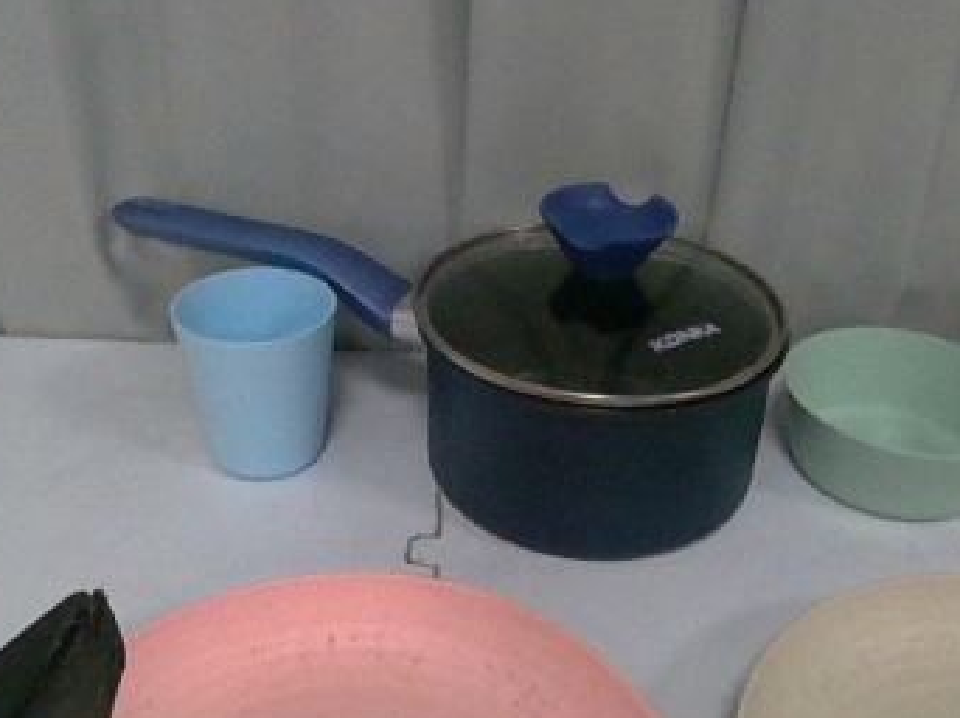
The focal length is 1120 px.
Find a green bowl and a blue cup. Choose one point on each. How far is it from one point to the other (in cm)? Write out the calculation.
Green bowl: at (905, 422), depth ≈ 60.0 cm
Blue cup: at (279, 357), depth ≈ 50.3 cm
Offset across the image ≈ 32.2 cm
Depth offset = 60.0 - 50.3 = 9.7 cm
Total distance = √(offset across the image² + depth offset²) = √(32.2² + 9.7²) = 33.6 cm
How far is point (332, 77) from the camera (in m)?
0.547
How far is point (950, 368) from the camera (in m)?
0.589
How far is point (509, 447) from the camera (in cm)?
48.4
